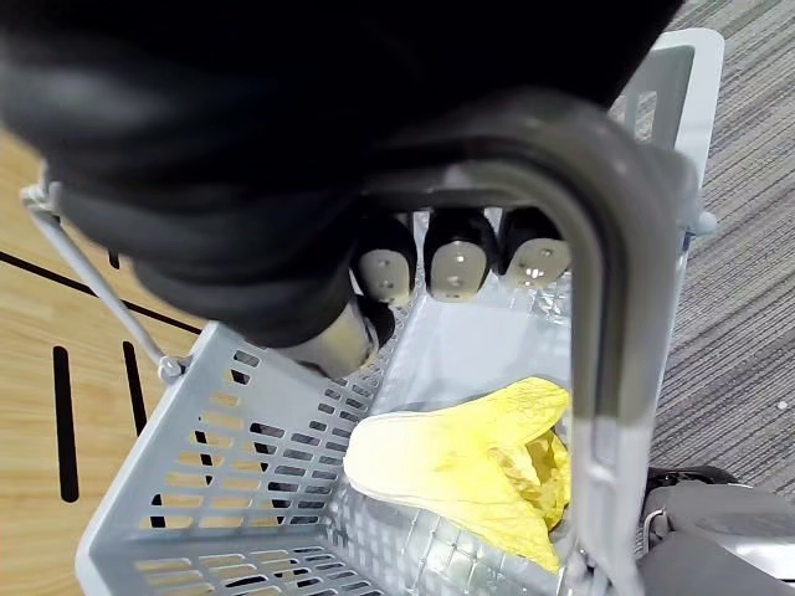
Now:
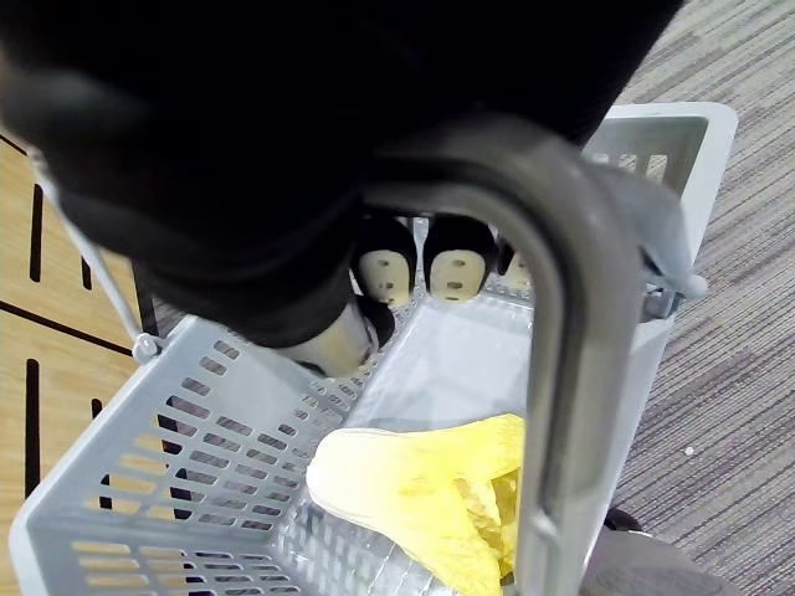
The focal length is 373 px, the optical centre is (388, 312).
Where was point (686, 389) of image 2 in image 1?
[778, 343]
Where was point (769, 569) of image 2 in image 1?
out of view
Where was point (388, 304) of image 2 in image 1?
on the gripper
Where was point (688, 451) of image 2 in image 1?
[781, 405]
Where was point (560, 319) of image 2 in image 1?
on the gripper
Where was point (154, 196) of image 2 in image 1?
on the gripper
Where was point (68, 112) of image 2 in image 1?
on the gripper
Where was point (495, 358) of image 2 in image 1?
hidden
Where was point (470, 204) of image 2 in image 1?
on the gripper
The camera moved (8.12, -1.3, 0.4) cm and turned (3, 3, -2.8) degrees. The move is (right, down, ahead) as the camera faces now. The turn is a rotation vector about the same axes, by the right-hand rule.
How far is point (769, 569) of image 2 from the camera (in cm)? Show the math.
In image 1: out of view, so can't triangulate
Depth ≈ 40.1 cm
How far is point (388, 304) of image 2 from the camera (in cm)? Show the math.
In image 1: it moves with the camera, so can't triangulate
Depth ≈ 11.2 cm
